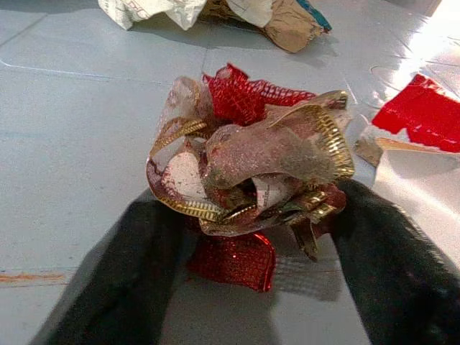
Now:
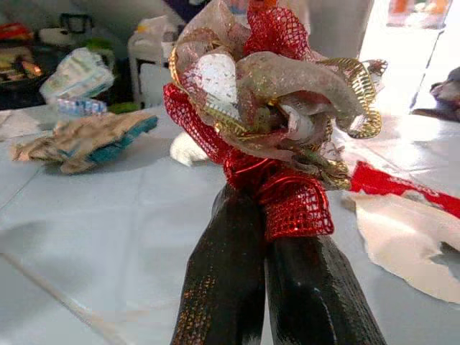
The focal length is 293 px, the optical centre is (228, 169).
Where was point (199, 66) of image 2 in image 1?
moved
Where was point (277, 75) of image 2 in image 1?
moved
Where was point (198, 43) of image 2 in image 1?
moved
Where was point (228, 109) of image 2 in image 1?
moved
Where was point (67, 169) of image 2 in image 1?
out of view
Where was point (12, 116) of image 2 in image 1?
out of view
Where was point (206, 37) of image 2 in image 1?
moved
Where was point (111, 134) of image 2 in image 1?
out of view
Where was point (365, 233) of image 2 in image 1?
hidden
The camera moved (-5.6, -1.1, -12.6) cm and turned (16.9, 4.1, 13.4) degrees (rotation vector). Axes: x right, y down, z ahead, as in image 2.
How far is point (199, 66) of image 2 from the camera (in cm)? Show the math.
Same point in image 1: it moved, so can't triangulate
Estimated depth ≈ 6.8 cm
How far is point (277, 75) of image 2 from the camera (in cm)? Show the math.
Same point in image 1: it moved, so can't triangulate
Estimated depth ≈ 6.4 cm
